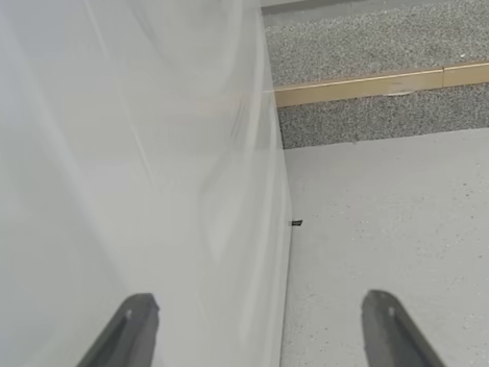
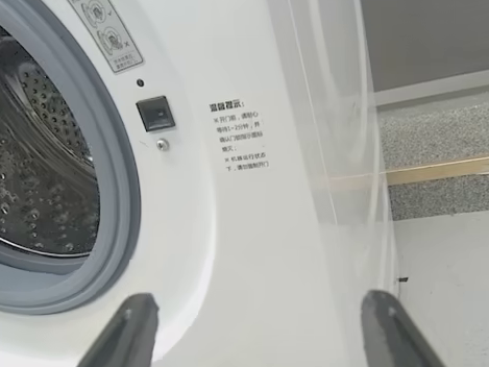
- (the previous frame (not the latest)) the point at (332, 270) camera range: 27.3 inches
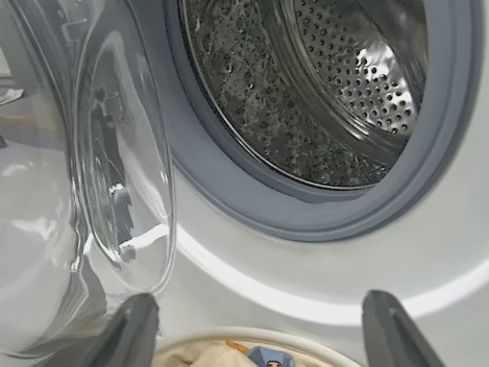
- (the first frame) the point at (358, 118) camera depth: 35.8 inches
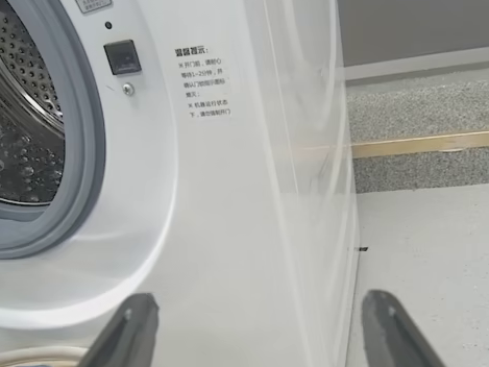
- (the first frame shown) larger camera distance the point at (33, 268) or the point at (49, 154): the point at (33, 268)
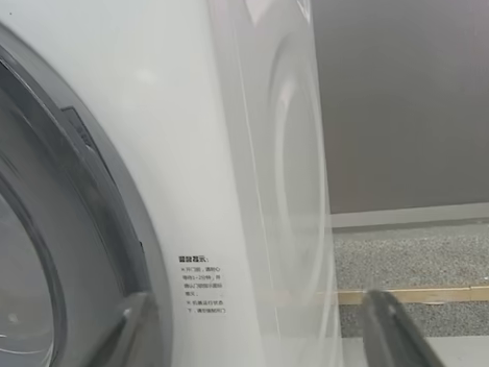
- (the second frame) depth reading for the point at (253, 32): 12.8 inches
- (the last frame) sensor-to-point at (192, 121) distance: 14.5 inches
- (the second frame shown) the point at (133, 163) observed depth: 16.4 inches
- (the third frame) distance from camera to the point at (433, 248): 16.2 inches
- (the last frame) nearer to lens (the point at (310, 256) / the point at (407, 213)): the point at (310, 256)
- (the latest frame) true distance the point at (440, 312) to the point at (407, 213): 13.5 inches
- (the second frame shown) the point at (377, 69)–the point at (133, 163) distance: 39.6 inches
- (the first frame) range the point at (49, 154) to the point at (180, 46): 5.8 inches
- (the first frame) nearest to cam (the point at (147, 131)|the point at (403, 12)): the point at (147, 131)
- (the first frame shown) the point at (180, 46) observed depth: 12.1 inches
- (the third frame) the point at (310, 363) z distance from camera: 19.8 inches
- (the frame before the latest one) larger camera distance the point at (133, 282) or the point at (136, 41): the point at (133, 282)
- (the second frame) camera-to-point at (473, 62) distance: 49.2 inches
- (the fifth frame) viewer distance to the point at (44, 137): 14.0 inches
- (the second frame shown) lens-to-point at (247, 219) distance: 15.2 inches
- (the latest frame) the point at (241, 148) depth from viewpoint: 15.2 inches
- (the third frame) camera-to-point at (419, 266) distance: 16.8 inches
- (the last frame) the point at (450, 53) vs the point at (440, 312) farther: the point at (450, 53)
